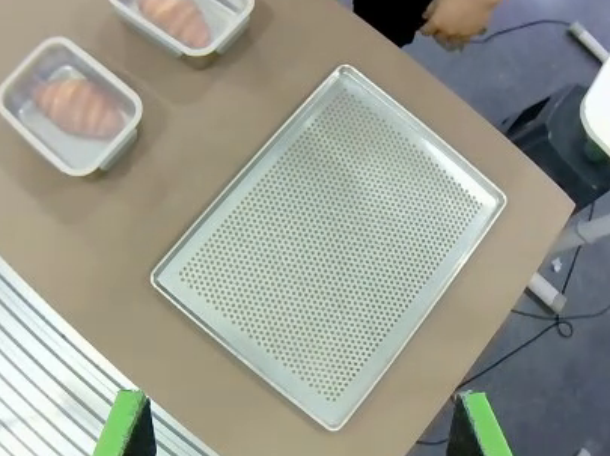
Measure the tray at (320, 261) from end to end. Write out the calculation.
Real size ≈ 40.7 cm
Edge pixels: (239, 359), (430, 130)
Size in the image = √((430 - 239)² + (359 - 130)²) = 298 px
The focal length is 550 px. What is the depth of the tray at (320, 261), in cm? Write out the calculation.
Distance from the camera = focal length × real size / size in the image = 550 × 40.7 / 298 = 75.1 cm
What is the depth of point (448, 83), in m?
1.782
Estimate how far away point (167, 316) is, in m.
0.668
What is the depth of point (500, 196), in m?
0.739
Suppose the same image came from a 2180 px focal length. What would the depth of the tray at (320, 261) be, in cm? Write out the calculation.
Distance from the camera = focal length × real size / size in the image = 2180 × 40.7 / 298 = 297.7 cm
